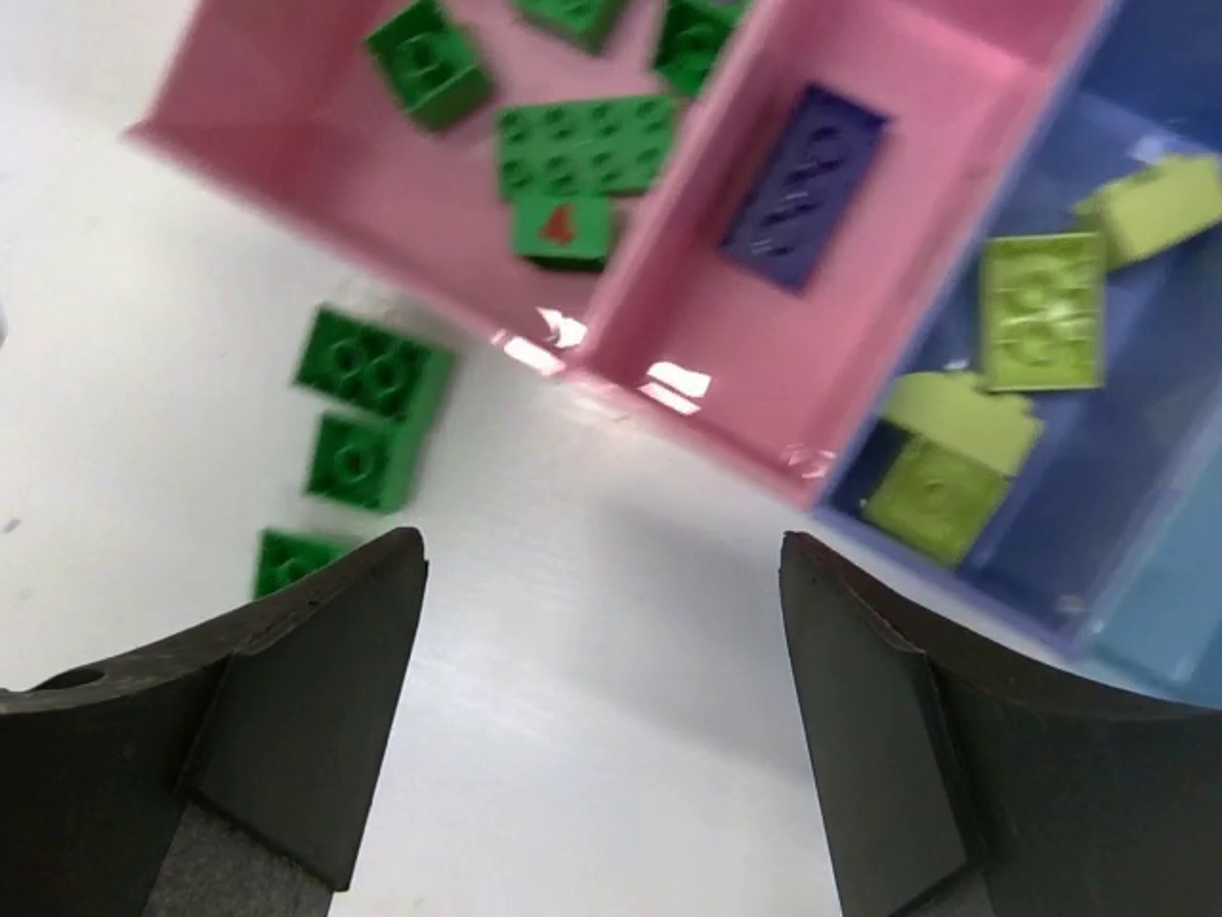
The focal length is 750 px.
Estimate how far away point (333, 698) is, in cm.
10.5
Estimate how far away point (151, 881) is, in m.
0.070
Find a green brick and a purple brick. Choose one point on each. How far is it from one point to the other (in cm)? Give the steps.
Green brick: pixel (426, 56), depth ≈ 25.7 cm
Purple brick: pixel (825, 148), depth ≈ 24.5 cm
Gap in the image plane ≈ 14.0 cm
Depth gap = 25.7 − 24.5 = 1.2 cm
Distance = √(gap in the image plane² + depth gap²) = √(14.0² + 1.2²) = 14.1 cm
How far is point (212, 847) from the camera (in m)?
0.075
